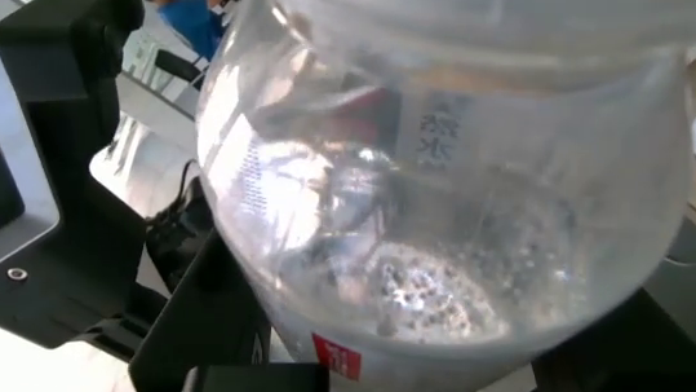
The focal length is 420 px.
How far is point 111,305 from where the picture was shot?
21.9 cm

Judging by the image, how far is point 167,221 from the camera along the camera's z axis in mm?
539

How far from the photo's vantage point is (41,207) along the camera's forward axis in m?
0.17

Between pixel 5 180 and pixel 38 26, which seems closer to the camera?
pixel 38 26

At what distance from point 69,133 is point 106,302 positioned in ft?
0.32

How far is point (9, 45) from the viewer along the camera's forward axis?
0.12m

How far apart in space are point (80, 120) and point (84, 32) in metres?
0.04

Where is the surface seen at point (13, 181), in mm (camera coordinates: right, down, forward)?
(-130, -6, 162)

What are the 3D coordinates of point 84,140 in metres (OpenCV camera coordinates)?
(-0.103, -0.022, 0.163)

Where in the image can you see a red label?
(344, 360)

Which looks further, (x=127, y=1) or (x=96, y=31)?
(x=127, y=1)

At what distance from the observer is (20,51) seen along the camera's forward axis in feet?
0.41

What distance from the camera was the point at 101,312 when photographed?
21.8 centimetres

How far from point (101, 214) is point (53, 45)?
96mm

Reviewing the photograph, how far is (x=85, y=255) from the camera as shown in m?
0.20

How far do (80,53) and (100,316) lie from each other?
0.15 meters

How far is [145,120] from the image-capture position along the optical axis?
1.84 meters

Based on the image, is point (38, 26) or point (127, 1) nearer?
point (38, 26)
